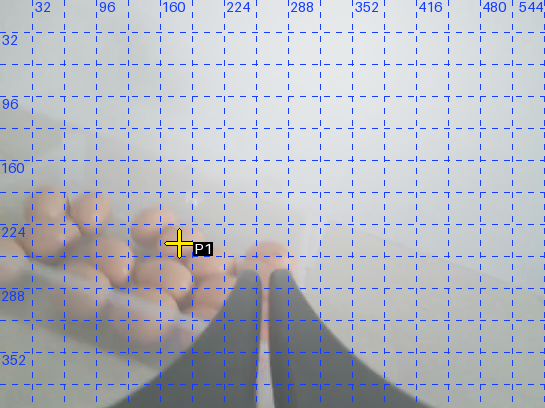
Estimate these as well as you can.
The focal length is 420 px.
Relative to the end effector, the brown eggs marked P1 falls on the left.
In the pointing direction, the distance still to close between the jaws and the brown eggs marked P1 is 28.7 cm.
